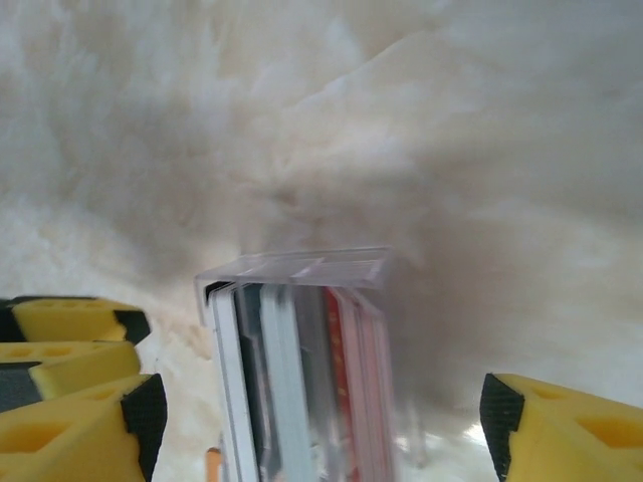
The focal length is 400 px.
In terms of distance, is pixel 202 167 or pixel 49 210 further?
pixel 49 210

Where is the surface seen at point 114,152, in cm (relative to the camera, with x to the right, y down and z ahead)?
(-14.8, -6.7, 28.0)

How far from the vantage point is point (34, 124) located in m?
0.34

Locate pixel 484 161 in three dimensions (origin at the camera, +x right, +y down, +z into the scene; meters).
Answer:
(0.061, -0.032, 0.148)

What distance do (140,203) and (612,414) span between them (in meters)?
0.27

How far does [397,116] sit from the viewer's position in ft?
0.54

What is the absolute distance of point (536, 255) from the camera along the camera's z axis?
0.14 metres

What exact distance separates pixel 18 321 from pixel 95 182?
0.448 ft

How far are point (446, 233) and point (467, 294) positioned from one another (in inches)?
1.02

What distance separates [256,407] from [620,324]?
132mm

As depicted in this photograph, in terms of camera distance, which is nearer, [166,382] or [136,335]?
[136,335]

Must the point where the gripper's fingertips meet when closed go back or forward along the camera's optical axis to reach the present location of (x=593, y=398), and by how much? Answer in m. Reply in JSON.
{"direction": "back", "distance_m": 0.018}

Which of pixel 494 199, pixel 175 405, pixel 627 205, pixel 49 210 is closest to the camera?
pixel 627 205

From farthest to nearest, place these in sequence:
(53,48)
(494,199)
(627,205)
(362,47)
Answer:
(53,48), (362,47), (494,199), (627,205)

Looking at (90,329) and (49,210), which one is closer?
(90,329)

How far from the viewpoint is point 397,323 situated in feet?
0.58

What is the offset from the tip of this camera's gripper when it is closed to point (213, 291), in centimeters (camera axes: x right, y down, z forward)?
(-4.5, -1.6, 6.8)

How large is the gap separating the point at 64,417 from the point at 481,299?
139 mm

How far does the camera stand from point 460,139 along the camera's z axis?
0.15m

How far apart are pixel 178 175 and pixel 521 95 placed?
0.19 metres

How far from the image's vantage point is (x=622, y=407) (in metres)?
0.07

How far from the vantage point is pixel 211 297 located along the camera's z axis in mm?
159

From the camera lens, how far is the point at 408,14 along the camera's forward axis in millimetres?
157

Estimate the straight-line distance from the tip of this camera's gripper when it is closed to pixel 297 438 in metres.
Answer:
0.05

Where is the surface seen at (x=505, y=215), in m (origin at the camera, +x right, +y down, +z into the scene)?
(0.069, -0.011, 0.147)

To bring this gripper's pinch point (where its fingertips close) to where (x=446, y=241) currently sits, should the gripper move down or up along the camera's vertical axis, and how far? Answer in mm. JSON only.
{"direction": "up", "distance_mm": 37}

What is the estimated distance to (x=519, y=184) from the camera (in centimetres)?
14.3
